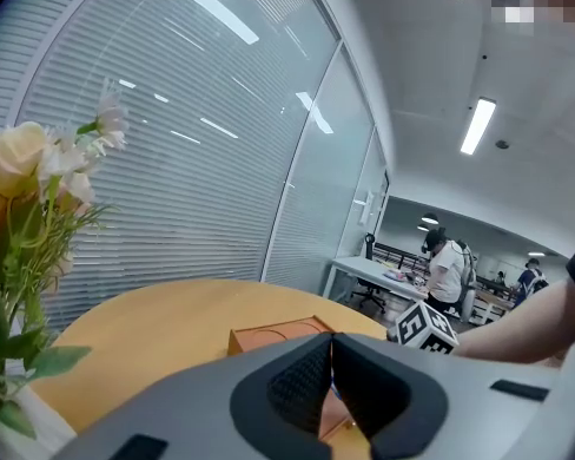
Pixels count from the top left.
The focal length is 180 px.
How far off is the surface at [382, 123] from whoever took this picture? 196.1 cm.
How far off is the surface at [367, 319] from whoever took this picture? 66.1 cm.
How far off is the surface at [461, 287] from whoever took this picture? 115.5 cm.
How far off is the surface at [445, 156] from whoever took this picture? 279.0 cm.
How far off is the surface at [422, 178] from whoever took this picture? 311.3 cm.
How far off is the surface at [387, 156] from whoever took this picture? 252.5 cm.
